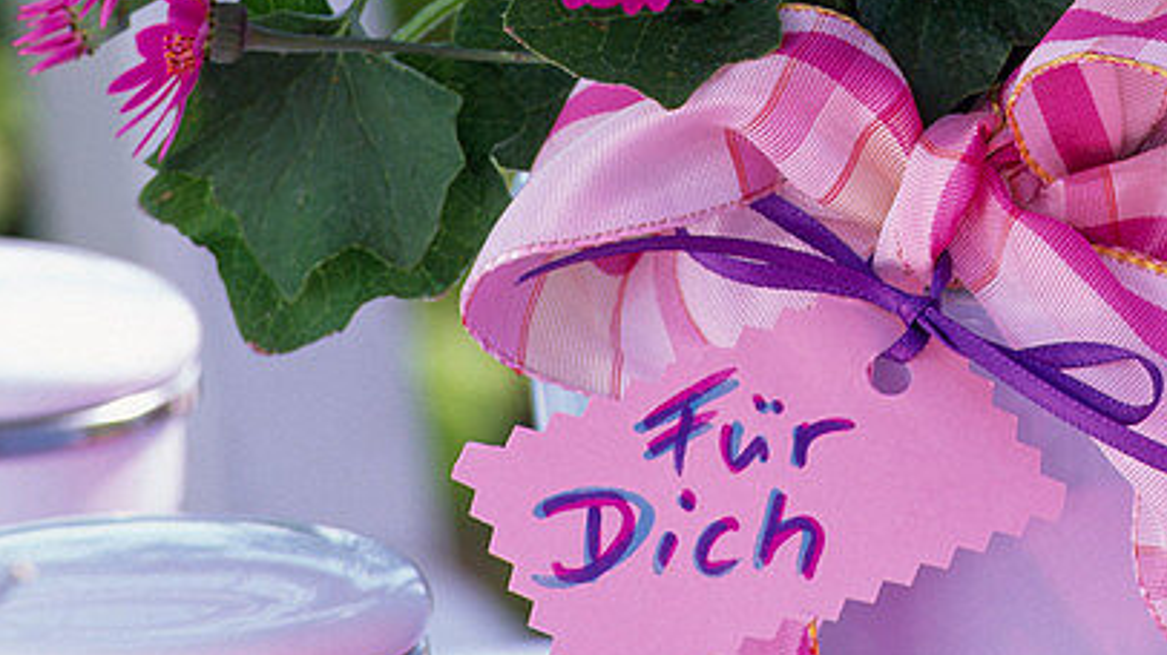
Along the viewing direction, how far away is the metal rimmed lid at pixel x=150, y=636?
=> 710 mm
